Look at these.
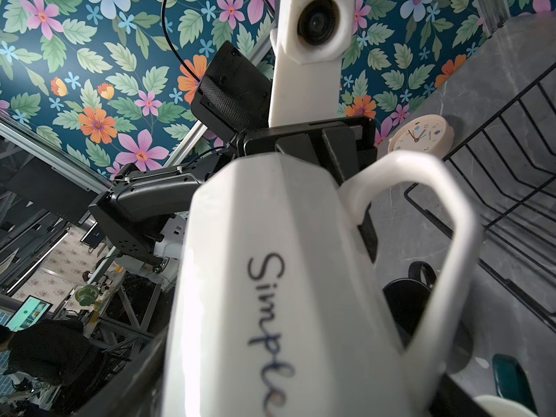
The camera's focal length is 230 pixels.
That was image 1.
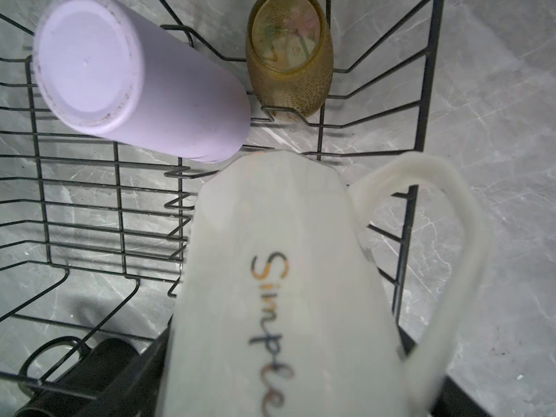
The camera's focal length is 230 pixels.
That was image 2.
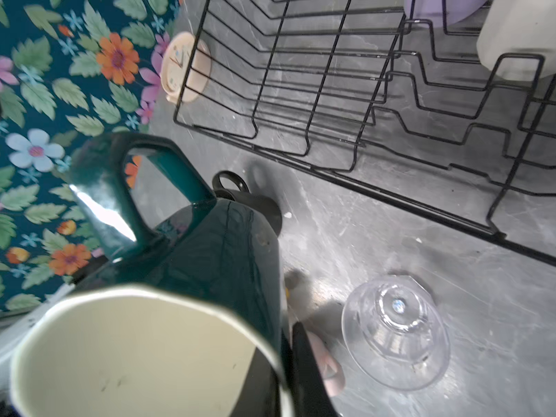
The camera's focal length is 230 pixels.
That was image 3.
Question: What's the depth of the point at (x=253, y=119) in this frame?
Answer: The point at (x=253, y=119) lies at roughly 0.412 m from the camera.

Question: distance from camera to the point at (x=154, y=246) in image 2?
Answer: The camera's distance to the point at (x=154, y=246) in image 2 comes out to 0.293 m.

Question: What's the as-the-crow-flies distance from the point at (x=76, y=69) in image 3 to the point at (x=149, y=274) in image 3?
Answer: The distance separating the point at (x=76, y=69) in image 3 and the point at (x=149, y=274) in image 3 is roughly 0.701 m.

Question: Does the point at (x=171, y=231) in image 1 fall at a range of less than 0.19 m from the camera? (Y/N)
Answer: N

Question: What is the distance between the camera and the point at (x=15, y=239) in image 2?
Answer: From the lens, the point at (x=15, y=239) in image 2 is about 0.326 m away.

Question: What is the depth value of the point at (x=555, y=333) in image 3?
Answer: Seen from the camera, the point at (x=555, y=333) in image 3 lies at a depth of 0.206 m.

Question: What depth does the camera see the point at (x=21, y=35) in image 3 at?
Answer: The depth at the point at (x=21, y=35) in image 3 is 0.454 m.

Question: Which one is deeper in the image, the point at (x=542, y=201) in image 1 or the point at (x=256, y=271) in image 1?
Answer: As for the point at (x=256, y=271) in image 1 and the point at (x=542, y=201) in image 1, the farther away is the point at (x=542, y=201) in image 1.

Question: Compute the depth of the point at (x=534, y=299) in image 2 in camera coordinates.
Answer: The point at (x=534, y=299) in image 2 is at a depth of 0.241 m.

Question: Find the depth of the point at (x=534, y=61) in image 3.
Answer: Measured from the camera, the point at (x=534, y=61) in image 3 is 0.178 m away.

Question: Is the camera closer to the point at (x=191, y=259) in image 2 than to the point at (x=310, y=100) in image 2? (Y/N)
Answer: Y

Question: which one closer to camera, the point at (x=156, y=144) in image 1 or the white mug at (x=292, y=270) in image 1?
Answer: Out of the point at (x=156, y=144) in image 1 and the white mug at (x=292, y=270) in image 1, closest to the camera is the white mug at (x=292, y=270) in image 1.

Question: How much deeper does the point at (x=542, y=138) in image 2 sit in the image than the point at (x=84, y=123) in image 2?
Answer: Relative to the camera, the point at (x=542, y=138) in image 2 is deeper than the point at (x=84, y=123) in image 2 by 0.105 m.

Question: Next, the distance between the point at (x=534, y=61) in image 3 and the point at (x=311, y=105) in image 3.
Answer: As the crow flies, the point at (x=534, y=61) in image 3 to the point at (x=311, y=105) in image 3 is 0.231 m.

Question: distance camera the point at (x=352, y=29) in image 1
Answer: From the lens, the point at (x=352, y=29) in image 1 is about 0.124 m away.

